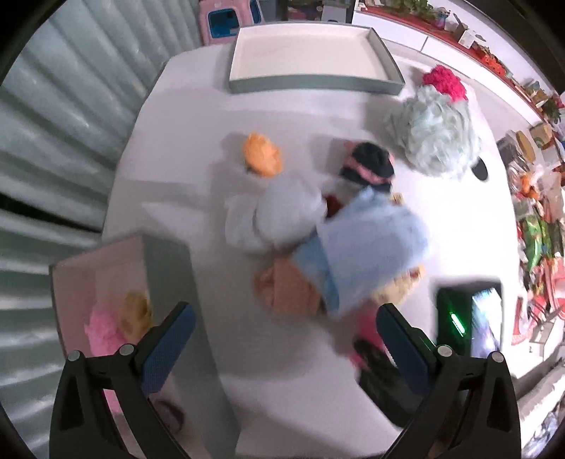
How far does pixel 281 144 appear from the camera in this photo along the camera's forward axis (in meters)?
0.28

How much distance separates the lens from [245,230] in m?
0.21

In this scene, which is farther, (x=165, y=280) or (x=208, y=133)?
(x=208, y=133)

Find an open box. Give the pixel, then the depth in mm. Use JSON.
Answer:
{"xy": [106, 261], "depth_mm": 236}

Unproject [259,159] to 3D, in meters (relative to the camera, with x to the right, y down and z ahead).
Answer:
(-0.028, -0.093, 0.238)

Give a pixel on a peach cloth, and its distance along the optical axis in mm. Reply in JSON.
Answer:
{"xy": [286, 290], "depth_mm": 203}

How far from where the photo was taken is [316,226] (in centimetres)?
17.9

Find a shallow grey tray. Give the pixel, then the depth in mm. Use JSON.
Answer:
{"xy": [300, 85], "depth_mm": 282}

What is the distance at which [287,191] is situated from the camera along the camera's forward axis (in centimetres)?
17.2

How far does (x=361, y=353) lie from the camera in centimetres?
17.4

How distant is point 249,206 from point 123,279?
0.732 feet

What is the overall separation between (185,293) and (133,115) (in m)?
0.36

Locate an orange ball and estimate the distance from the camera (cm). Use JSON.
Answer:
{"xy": [263, 155], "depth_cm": 23.6}

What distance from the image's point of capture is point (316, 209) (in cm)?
17.6

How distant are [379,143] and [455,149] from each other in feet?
0.38

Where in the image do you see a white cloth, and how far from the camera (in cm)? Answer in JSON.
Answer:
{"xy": [275, 215], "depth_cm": 18.1}

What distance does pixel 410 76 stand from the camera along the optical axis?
293 mm

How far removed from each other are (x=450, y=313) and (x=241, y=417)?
28.8 centimetres

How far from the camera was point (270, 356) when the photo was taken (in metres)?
0.24

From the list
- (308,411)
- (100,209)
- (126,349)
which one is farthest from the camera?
(100,209)

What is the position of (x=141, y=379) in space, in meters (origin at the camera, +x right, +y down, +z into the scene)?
(-0.049, 0.048, 0.052)

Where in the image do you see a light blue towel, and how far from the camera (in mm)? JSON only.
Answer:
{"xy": [364, 244], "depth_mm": 186}

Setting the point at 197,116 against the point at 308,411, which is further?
the point at 197,116
